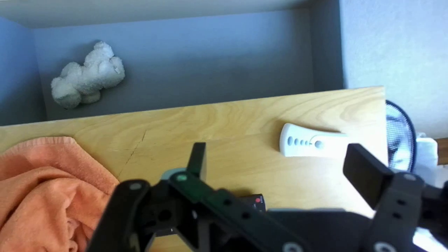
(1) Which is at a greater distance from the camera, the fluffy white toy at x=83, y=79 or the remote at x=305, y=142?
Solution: The fluffy white toy.
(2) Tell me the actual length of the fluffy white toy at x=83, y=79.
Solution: 0.184 m.
